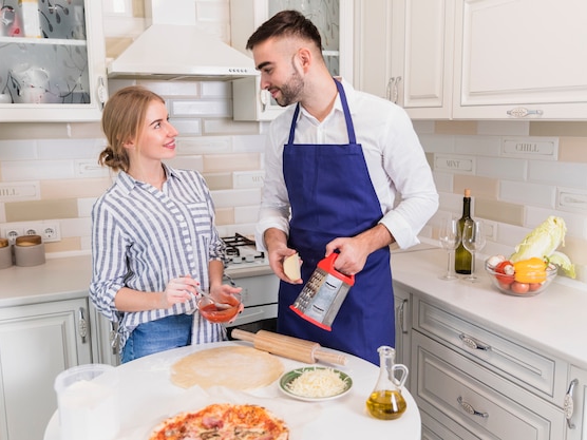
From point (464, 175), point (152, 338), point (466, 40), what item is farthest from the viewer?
point (464, 175)

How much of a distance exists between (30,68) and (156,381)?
1488 millimetres

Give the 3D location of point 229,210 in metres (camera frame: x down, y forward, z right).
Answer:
(-0.05, 3.04, -0.32)

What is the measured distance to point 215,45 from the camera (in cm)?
249

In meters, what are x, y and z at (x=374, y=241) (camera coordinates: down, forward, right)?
(0.06, 1.78, 0.24)

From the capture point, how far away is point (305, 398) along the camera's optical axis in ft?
4.47

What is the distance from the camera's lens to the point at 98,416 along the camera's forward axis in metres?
1.20

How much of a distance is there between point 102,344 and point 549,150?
185 centimetres

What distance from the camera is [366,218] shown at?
1.88 m

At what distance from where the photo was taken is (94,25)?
2.37 m

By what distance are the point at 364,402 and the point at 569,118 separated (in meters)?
1.05

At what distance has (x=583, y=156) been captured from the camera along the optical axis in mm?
2147

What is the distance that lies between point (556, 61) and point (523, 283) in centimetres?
72

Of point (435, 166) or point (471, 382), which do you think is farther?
point (435, 166)

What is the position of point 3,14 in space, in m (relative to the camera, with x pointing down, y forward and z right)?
(-0.78, 2.31, -1.10)

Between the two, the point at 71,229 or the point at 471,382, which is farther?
the point at 71,229

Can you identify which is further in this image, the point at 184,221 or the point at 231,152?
the point at 231,152

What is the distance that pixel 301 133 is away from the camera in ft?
6.52

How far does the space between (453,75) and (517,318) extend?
3.00 feet

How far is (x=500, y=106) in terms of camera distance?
6.66ft

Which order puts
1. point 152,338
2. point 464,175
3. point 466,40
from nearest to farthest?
point 152,338 < point 466,40 < point 464,175

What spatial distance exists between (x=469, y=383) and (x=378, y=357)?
372 mm

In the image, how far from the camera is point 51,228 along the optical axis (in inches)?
107
